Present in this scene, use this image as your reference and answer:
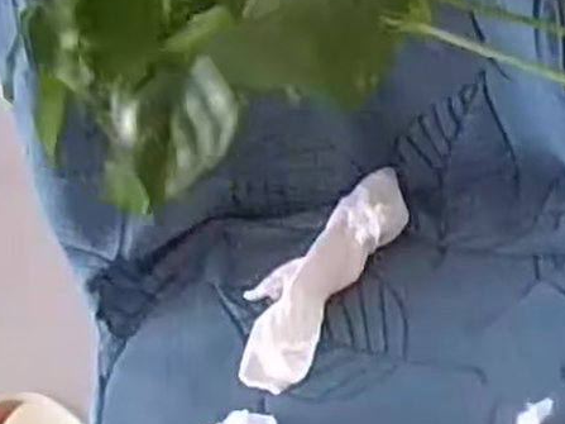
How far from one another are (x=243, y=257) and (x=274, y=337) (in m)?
0.08

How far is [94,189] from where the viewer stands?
0.61 meters

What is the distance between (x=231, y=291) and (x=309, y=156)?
105mm

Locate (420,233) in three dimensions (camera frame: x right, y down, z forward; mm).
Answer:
(92, 14, 617)

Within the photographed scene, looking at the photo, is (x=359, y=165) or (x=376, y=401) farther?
(x=359, y=165)

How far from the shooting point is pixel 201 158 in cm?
20.7

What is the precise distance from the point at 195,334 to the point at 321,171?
0.14 metres

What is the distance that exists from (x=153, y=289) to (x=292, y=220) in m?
0.10

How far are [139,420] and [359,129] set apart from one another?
234 mm

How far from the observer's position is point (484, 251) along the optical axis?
1.990ft

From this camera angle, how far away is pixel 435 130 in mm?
616

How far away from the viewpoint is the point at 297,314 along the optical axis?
0.59 meters

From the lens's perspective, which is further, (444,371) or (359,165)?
(359,165)

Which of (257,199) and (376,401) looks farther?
(257,199)

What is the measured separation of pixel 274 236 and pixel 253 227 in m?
0.02

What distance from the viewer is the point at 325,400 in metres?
0.58

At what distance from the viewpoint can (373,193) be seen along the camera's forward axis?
2.001ft

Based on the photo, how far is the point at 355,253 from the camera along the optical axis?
1.976ft

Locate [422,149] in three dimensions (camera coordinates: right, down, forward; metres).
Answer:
(0.095, -0.042, 0.625)

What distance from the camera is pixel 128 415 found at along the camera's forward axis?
60.0 centimetres

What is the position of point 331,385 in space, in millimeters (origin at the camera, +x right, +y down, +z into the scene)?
(31, 109, 582)
